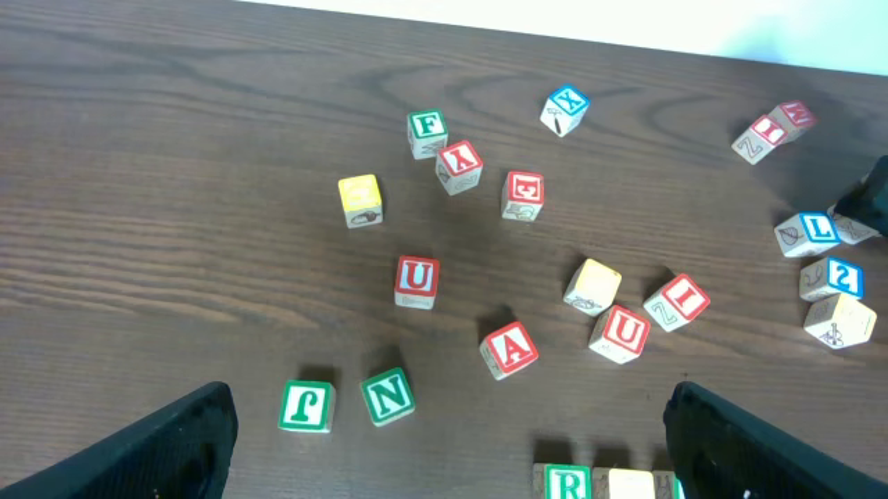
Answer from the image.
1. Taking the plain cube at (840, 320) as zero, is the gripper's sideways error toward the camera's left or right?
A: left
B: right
A: left
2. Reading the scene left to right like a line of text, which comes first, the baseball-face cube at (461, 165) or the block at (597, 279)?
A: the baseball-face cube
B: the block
A: the baseball-face cube
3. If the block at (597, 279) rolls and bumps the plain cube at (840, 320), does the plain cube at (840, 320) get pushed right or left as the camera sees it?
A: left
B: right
B: right
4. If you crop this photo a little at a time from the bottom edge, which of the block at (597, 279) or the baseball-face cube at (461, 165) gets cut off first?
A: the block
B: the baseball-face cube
A: the block
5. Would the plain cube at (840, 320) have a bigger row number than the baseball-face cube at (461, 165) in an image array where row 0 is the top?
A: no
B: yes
B: yes
